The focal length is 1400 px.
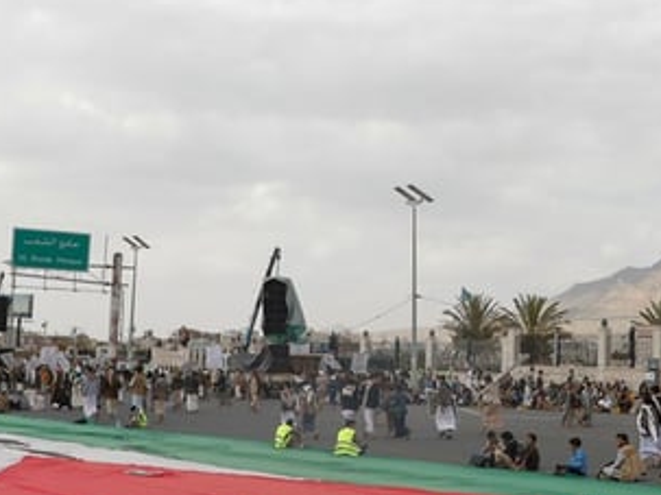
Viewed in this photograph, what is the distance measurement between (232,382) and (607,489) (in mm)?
38169

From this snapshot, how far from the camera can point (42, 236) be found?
2386 inches

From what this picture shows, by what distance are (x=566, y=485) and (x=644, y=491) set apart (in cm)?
111

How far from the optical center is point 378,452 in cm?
2687

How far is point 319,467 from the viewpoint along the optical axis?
69.4ft

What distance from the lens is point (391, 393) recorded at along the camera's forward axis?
3315cm

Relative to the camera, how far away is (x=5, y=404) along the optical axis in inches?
1466

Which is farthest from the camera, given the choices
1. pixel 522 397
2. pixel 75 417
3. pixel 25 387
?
pixel 522 397

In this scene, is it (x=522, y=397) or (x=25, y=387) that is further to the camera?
(x=522, y=397)

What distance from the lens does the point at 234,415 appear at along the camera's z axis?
41571 millimetres

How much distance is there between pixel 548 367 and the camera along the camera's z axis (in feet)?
222

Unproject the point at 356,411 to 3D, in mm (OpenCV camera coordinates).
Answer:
(679, 4085, 35317)

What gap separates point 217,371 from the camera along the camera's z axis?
6186 cm

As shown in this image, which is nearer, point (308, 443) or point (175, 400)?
point (308, 443)

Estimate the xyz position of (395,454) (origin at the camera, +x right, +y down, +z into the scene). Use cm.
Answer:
(123, 384, 2616)

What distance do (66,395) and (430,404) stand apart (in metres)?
10.8

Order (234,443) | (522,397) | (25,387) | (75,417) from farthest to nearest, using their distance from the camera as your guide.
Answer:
1. (522,397)
2. (25,387)
3. (75,417)
4. (234,443)

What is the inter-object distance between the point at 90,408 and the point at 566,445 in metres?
11.0

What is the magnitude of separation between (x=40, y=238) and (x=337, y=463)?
40726mm

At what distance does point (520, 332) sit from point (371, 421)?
135ft

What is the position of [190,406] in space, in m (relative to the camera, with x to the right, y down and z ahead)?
(-3.97, 4.56, 40.96)

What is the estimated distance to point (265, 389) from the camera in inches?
2306
